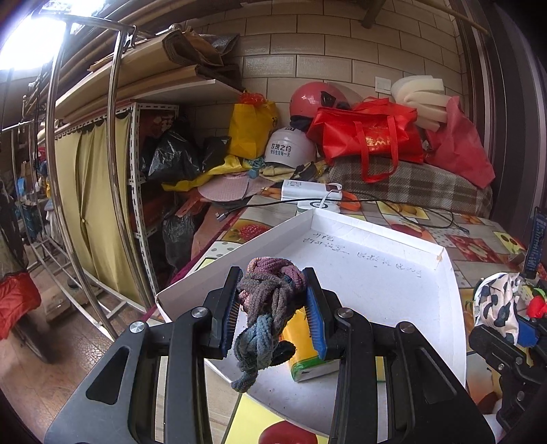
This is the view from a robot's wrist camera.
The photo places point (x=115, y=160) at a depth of fifty-one centimetres.
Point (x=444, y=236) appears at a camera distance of thirty-seven centimetres.
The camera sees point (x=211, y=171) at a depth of seventy-nine centimetres.
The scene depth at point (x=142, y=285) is seventy-two centimetres.
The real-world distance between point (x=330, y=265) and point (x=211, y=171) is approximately sixty-six centimetres.
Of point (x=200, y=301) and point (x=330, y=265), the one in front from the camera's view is point (x=200, y=301).
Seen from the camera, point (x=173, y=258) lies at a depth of eighty-nine centimetres.
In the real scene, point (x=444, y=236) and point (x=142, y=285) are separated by one hundred one centimetres, point to point.
